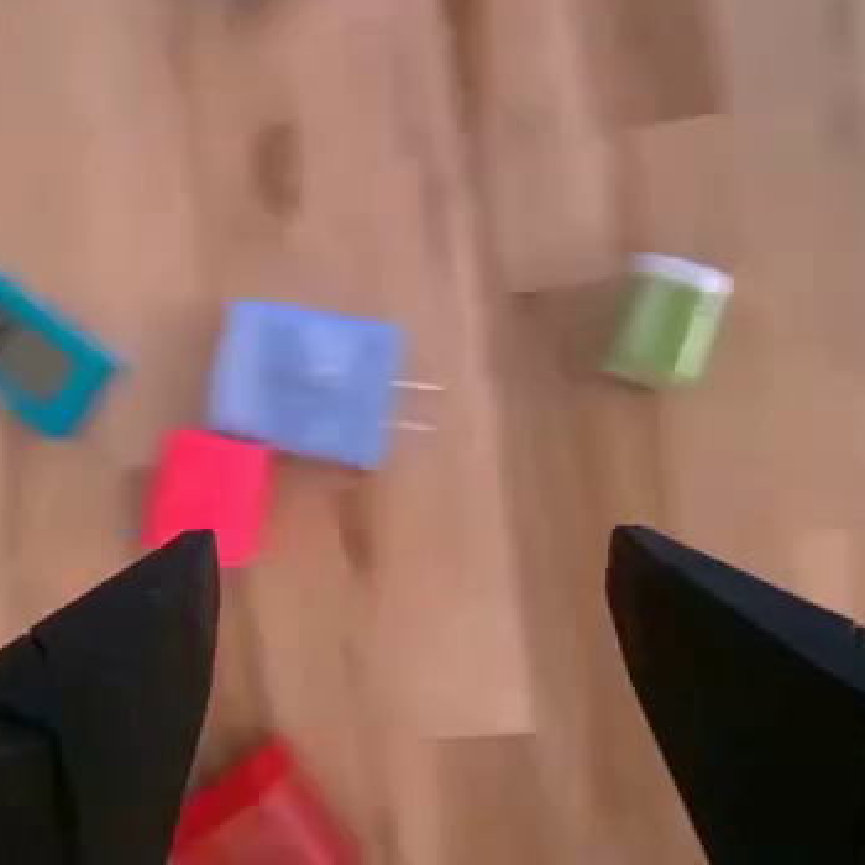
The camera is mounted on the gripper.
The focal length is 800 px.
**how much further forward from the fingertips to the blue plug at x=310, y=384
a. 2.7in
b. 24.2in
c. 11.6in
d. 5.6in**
d

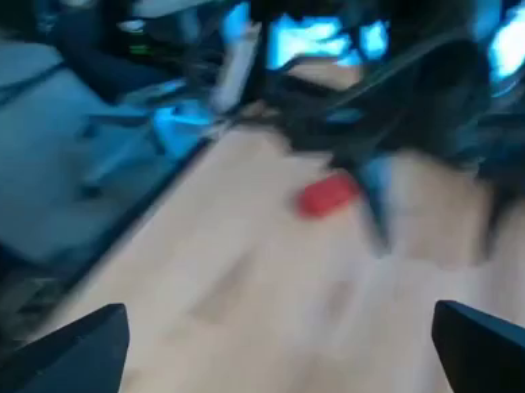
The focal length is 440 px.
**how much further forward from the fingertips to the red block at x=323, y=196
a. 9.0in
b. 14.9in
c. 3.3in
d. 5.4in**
b

